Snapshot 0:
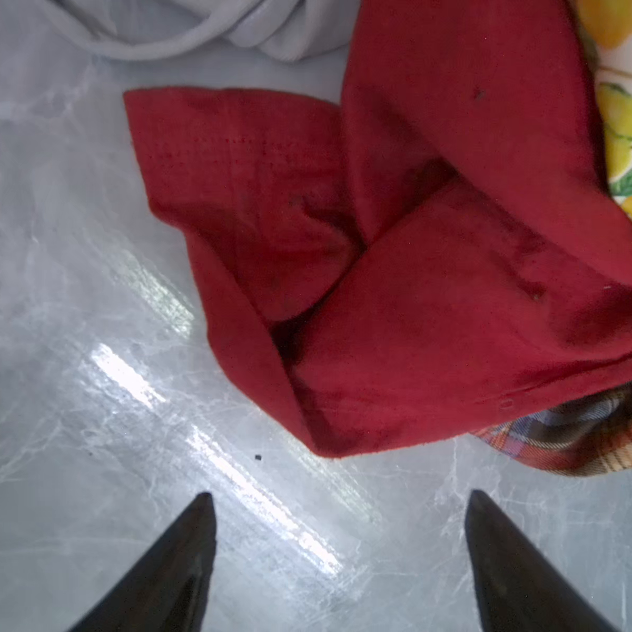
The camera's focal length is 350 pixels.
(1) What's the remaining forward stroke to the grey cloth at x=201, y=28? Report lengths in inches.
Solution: Still 2.9 inches.
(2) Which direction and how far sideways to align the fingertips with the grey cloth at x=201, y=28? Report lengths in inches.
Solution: Probably 1.7 inches left.
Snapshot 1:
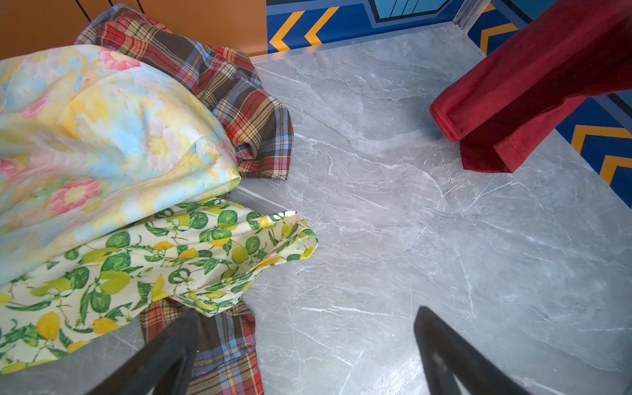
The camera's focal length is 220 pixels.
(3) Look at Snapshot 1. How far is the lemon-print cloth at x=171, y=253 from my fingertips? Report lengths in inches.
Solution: 8.0 inches from the fingertips.
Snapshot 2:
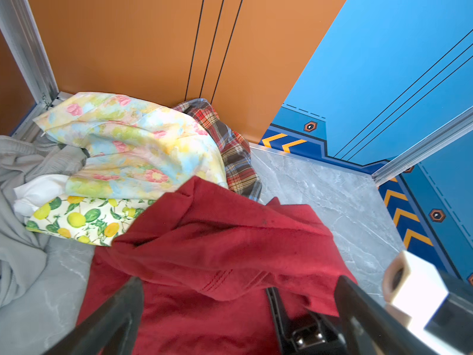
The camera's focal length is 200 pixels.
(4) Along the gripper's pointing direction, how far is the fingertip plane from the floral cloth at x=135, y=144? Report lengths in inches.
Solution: Estimated 13.7 inches.
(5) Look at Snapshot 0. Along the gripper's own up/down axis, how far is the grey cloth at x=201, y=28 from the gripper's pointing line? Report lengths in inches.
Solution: Target offset 4.4 inches up.
